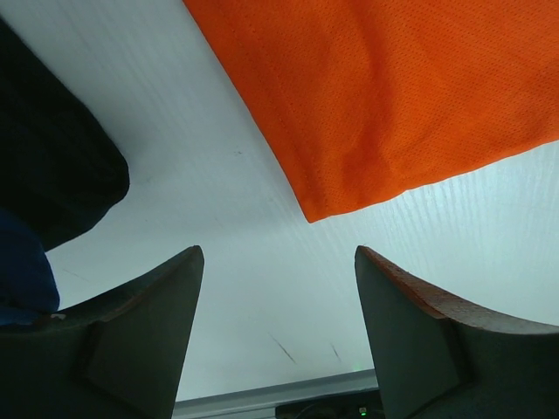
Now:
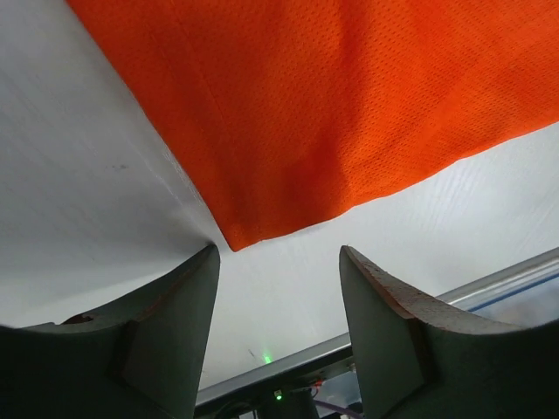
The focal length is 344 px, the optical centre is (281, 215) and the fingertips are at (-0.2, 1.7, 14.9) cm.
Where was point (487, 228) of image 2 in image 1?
out of view
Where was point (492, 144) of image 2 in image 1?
[537, 142]
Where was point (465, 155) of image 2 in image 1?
[510, 153]
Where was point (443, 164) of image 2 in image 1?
[485, 159]
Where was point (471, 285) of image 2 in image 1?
out of view
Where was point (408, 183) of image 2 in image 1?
[450, 173]
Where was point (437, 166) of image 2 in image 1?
[478, 160]
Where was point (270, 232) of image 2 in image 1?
[335, 209]
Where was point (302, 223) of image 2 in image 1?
[360, 202]
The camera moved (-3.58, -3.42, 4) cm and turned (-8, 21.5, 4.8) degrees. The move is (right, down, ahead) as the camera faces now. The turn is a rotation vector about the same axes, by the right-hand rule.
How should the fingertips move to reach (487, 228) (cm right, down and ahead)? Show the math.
In image 1: out of view, so can't triangulate
Depth by eye ≈ 22.6 cm
Right of the camera ≈ 13.7 cm
Down from the camera ≈ 0.9 cm
Offset = (right, down, depth) − fingertips = (13.7, 0.9, 22.6) − (-0.2, 1.7, 14.9) = (13.9, -0.8, 7.7) cm
Is that point where the fingertips would close? no
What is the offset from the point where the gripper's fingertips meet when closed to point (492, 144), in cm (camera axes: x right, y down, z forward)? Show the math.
In image 1: (537, 142)
Lens distortion: small
Without the rotation = (537, 142) rotated by (8, -21.5, -4.8) degrees = (372, 93)
Parallax in x = 372 − 492 = -120 px
Pixels from centre = 372 − 281 = 91 px
Depth = (focal length × move right − pixels from centre × move ahead) / parallax = (344 × (-3.58) − 91 × 4) / (-120) = (-1231.52 − 364) / (-120) = -1595.52 / (-120) = 13.3 cm
Right of the camera = (x − centre x) × depth / focal length = (492 − 281) × 13.3 / 344 = 8.2 cm
Down from the camera = (y − centre y) × depth / focal length = (144 − 215) × 13.3 / 344 = -2.7 cm
Offset = (right, down, depth) − fingertips = (8.2, -2.7, 13.3) − (-0.2, 1.7, 14.9) = (8.4, -4.4, -1.6) cm
Is that point where the fingertips would close? no
